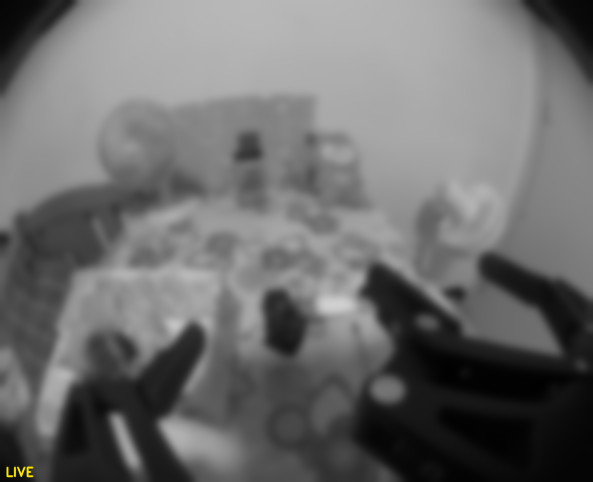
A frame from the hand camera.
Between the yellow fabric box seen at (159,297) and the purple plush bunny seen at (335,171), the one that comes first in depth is the yellow fabric box.
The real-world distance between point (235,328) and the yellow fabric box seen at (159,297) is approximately one hundred seven millimetres.
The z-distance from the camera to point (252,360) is two hundred fifty-nine millimetres.
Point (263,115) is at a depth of five hundred forty-two millimetres.
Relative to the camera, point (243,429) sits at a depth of one hundred ninety millimetres.
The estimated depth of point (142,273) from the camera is two hundred twenty-nine millimetres.
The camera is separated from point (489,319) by nine hundred sixty-seven millimetres.
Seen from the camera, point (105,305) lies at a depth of two hundred twenty-five millimetres.
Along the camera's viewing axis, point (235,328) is two hundred sixty-seven millimetres out.
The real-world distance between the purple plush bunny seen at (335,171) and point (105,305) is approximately five hundred sixty-seven millimetres.
